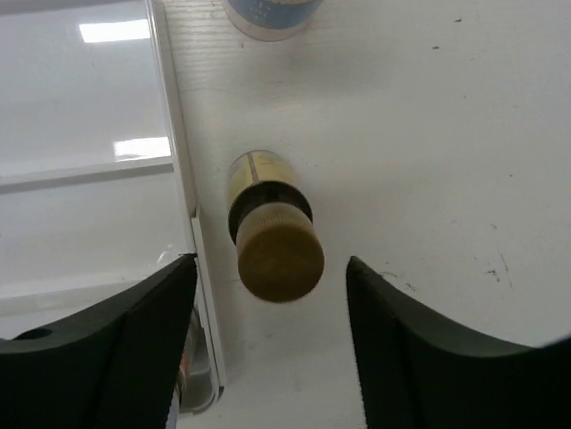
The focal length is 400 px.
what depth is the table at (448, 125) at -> 27.4 cm
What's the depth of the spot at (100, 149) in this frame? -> 24.8 cm
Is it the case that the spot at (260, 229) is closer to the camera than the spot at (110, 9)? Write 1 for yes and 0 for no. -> 1
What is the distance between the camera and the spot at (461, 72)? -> 26.6 cm
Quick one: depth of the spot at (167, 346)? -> 11.5 cm
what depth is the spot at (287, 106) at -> 25.9 cm
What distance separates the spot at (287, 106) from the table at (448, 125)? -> 11.4 cm
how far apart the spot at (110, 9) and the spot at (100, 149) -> 8.2 cm
